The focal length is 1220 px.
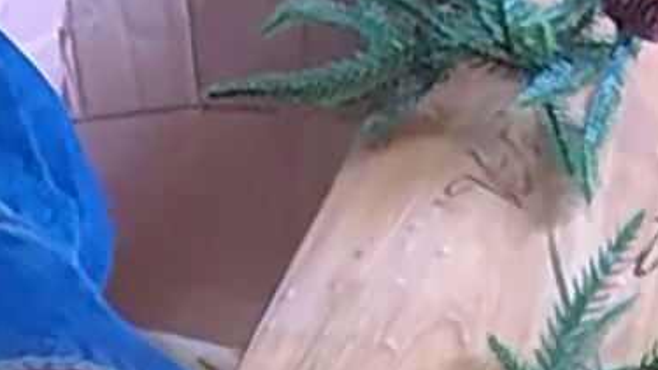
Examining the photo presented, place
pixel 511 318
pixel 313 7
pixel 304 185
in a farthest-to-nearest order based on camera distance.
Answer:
pixel 304 185 → pixel 313 7 → pixel 511 318

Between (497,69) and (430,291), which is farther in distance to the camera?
(497,69)

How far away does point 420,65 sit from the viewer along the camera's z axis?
0.410 meters

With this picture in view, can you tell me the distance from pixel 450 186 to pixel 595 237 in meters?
0.048

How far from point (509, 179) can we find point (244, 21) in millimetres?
838

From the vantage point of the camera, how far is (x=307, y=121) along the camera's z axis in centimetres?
109.8

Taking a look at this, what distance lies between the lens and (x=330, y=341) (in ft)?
1.091

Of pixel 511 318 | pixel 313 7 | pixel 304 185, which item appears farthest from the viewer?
pixel 304 185

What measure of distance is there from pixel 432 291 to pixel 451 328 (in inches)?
0.60

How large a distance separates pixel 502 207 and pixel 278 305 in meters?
0.077

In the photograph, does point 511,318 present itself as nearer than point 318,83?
Yes

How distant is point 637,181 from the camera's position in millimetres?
386

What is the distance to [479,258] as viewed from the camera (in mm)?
350

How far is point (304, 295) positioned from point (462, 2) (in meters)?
0.111

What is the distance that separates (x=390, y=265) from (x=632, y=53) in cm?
11.4

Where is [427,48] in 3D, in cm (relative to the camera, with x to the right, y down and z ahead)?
(3.3, -4.6, 40.5)

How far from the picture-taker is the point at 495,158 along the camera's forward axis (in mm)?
390

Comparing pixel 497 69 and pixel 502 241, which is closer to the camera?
pixel 502 241

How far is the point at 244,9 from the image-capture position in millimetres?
1186

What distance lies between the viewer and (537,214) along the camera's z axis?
36.5 centimetres

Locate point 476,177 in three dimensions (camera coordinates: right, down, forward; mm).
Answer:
(47, -2, 383)

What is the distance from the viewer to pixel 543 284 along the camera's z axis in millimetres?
340

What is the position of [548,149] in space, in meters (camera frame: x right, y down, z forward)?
(0.069, -0.011, 0.381)
